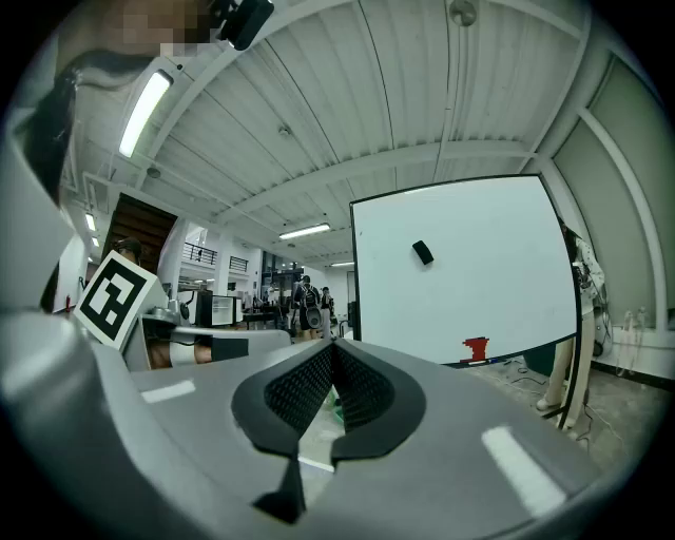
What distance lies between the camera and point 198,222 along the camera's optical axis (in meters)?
2.252

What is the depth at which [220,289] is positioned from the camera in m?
2.495

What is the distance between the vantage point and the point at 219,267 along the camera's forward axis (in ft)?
8.372

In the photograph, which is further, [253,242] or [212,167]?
[253,242]

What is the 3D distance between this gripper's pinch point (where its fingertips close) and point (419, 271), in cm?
61.5

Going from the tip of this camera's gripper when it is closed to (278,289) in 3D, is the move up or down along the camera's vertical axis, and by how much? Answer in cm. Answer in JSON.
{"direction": "down", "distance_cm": 45.9}

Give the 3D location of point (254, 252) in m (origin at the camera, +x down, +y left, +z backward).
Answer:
(-0.360, 2.059, -3.644)

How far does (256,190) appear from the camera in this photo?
2080 millimetres

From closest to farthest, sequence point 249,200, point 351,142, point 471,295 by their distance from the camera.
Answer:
point 471,295 → point 351,142 → point 249,200

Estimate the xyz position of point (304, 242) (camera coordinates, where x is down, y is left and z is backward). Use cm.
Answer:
(-55.0, 74.7, -340.2)

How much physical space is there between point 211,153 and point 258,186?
782 millimetres

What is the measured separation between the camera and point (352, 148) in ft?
4.930

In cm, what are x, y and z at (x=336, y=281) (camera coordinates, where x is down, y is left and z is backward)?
(31.2, 3.6, -356.8)

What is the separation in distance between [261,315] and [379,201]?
303.5cm

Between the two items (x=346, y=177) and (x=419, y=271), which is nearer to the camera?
(x=419, y=271)

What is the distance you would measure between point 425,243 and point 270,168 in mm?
1994

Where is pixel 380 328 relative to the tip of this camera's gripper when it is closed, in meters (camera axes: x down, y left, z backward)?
(0.208, -0.184, -0.534)

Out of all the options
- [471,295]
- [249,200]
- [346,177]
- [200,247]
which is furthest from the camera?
[200,247]

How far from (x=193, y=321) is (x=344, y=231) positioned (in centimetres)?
327.8

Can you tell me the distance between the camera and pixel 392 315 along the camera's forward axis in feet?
2.066

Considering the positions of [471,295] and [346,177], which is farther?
[346,177]

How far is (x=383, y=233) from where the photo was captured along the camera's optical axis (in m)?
0.711

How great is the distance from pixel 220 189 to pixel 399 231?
256.0 centimetres

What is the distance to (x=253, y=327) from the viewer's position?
2831mm

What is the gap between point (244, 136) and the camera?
122.1cm

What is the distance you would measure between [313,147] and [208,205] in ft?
7.003

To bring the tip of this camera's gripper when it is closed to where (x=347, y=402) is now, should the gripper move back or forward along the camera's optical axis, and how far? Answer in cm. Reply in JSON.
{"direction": "back", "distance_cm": 2.0}
